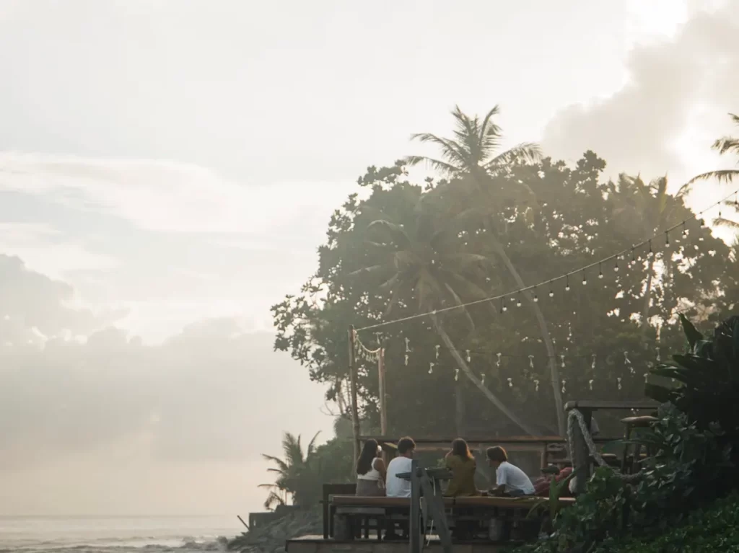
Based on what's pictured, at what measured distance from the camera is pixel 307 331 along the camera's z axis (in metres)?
44.8

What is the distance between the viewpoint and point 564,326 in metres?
41.5

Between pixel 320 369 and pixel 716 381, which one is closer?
pixel 716 381

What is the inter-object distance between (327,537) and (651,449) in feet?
13.0

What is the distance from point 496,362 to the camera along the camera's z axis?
38500 mm

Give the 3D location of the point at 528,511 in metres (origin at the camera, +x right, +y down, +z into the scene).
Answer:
(1.82, 2.69, 11.44)

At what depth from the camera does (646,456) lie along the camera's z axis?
1152cm

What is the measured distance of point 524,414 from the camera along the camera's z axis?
41.5 meters

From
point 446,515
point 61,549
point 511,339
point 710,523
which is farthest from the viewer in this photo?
point 61,549

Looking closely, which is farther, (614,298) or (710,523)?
(614,298)

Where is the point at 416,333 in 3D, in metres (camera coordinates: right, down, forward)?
(1.95, 2.35, 41.34)

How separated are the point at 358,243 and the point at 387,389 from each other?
6.75 m

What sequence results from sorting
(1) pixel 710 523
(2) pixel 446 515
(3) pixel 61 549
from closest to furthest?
(1) pixel 710 523
(2) pixel 446 515
(3) pixel 61 549

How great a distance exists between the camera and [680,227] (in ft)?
144

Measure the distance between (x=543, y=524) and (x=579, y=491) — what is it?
0.58 m

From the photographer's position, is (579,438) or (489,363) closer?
(579,438)

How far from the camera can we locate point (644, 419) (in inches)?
440

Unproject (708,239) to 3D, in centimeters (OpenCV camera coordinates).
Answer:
(1440, -156, 4256)

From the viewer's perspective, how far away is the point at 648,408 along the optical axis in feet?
40.5

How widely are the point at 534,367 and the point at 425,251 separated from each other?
20.5 feet

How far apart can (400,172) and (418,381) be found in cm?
1013

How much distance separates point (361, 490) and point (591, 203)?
3381 centimetres

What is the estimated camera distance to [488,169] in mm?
40656
